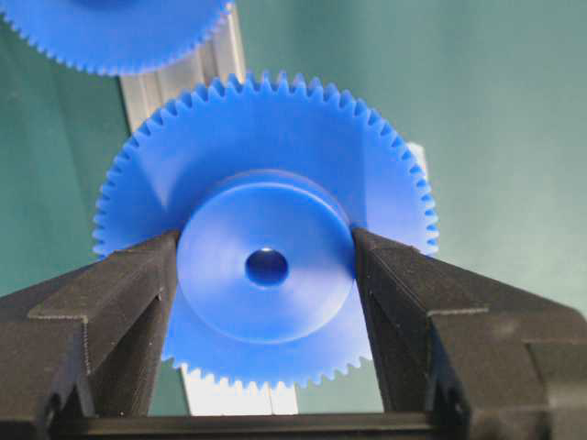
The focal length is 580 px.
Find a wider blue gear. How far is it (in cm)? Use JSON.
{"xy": [266, 170], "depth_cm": 16.1}
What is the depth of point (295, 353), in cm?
17.1
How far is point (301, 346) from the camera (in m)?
0.171
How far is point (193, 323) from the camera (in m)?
0.169
